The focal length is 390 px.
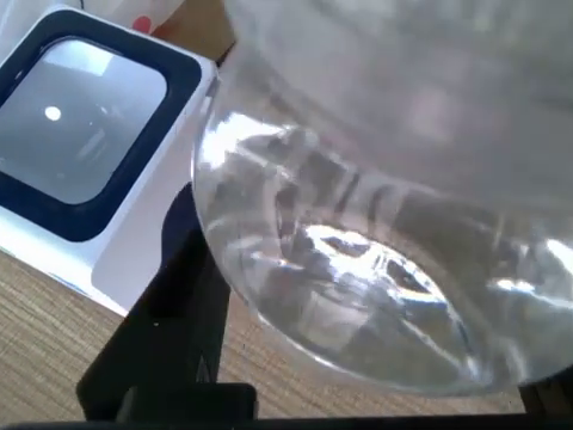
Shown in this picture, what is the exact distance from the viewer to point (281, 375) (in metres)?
0.182

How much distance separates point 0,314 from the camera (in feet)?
0.663

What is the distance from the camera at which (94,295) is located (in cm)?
17.7

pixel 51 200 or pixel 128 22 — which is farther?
pixel 128 22

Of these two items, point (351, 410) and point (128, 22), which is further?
point (128, 22)

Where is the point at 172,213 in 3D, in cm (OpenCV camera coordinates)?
(-5.2, -0.1, 18.4)

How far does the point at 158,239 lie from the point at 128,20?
142mm

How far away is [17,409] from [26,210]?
93mm

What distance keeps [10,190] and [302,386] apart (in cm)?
14.8

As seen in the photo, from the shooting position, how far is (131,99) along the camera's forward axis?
17.7 cm

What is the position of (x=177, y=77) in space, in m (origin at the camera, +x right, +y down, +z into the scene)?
(-0.048, -0.062, 0.179)

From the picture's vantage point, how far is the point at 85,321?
0.198 m

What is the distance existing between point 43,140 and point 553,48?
266mm

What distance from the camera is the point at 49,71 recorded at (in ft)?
0.609

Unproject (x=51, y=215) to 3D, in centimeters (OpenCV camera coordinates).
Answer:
(-9.1, 0.0, 16.0)

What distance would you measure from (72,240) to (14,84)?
0.274 feet

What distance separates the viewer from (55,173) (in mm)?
167

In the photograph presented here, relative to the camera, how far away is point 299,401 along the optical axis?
0.580 feet

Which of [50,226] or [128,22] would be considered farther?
[128,22]

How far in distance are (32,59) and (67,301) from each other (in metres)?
0.116

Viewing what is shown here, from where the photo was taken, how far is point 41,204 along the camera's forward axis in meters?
0.162
